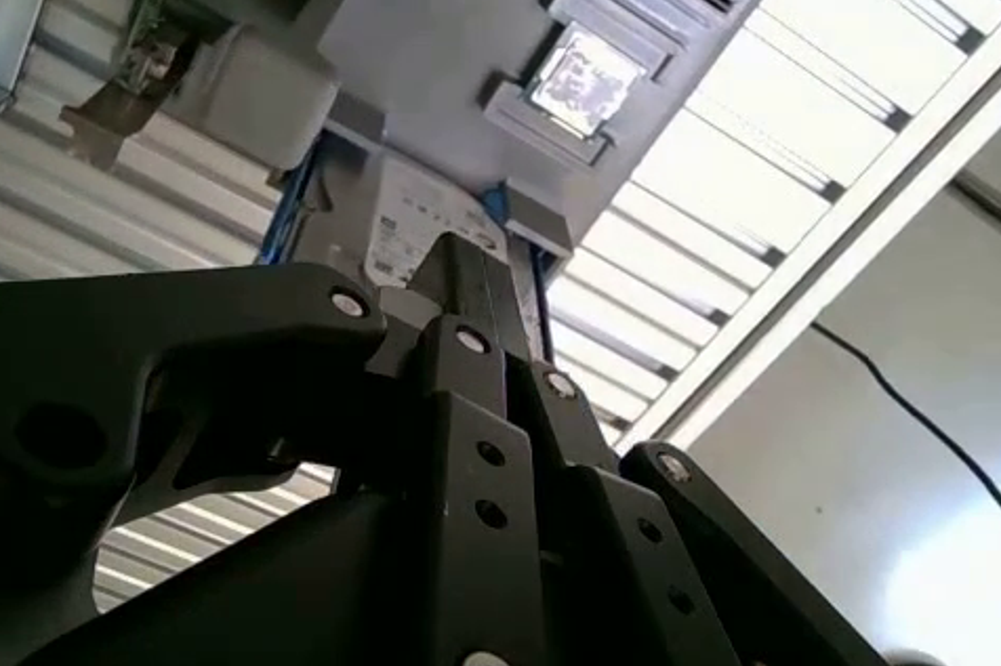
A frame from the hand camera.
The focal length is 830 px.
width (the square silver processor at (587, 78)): 3.6 centimeters
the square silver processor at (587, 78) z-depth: 33.3 centimeters
